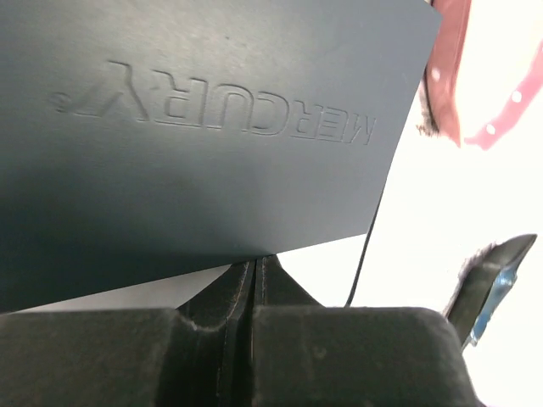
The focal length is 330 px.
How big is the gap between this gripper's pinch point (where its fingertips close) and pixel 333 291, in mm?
94

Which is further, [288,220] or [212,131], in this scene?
[288,220]

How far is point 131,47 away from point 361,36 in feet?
0.227

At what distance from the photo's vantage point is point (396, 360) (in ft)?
0.101

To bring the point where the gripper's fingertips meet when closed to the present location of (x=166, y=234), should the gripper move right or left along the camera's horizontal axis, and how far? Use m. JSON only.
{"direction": "left", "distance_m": 0.021}

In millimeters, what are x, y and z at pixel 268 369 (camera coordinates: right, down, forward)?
(0, 15, 31)

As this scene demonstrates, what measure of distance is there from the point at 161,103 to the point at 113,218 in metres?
0.028

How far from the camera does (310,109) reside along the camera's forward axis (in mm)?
99

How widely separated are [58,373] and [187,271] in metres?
0.066

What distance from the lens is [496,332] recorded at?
64.6 cm

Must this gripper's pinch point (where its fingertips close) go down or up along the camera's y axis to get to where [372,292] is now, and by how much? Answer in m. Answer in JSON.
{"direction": "down", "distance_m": 0.050}

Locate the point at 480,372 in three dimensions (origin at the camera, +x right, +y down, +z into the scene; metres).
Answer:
(0.427, 0.341, 0.679)

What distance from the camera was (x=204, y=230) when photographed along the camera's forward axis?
93 millimetres

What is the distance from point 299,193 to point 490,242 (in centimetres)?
49.9

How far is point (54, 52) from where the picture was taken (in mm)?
55

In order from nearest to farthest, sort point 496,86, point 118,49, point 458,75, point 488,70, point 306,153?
point 118,49 < point 306,153 < point 458,75 < point 488,70 < point 496,86

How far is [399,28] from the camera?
109mm

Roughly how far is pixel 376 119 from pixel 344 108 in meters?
0.020

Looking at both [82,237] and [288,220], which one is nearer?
[82,237]

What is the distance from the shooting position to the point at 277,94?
9.0 centimetres

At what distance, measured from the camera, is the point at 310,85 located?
0.096m

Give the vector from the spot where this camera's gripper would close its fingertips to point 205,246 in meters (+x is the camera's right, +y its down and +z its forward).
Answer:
(-0.013, -0.008, -0.053)

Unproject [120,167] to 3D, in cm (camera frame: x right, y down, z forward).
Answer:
(-3.3, -0.9, 7.0)

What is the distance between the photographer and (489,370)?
2.197 ft

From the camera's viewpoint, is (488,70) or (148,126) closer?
(148,126)

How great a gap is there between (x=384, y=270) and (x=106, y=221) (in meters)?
0.235

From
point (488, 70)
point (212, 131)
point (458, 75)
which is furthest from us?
point (488, 70)
